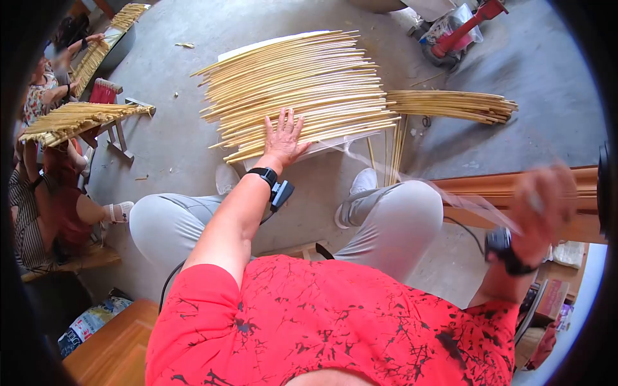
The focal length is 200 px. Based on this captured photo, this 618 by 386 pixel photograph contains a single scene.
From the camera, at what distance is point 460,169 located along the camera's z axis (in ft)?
1.600

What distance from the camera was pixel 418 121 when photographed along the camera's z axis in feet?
2.810

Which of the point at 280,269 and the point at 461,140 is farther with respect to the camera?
the point at 461,140

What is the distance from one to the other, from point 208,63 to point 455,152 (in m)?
1.125

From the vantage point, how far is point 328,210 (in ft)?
2.501

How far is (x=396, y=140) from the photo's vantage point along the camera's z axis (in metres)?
0.830

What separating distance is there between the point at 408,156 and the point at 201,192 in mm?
910

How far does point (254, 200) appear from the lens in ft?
1.107

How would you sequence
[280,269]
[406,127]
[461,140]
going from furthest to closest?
1. [406,127]
2. [461,140]
3. [280,269]

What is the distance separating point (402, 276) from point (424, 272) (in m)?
0.729

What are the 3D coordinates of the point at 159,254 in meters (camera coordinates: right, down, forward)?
(-0.270, 0.115, 0.262)

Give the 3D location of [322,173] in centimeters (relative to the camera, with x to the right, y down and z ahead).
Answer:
(4.7, -6.6, 75.1)

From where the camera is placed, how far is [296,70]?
20.45 inches

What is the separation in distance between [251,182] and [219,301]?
0.239m

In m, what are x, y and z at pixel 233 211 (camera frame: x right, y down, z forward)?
(-0.122, 0.033, 0.295)

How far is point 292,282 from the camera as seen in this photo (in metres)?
0.214

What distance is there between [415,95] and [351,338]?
0.802 meters

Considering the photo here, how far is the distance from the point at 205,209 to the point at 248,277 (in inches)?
10.17

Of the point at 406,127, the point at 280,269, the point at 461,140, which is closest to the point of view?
the point at 280,269

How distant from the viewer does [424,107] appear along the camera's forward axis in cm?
63.1

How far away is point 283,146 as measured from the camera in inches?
18.41
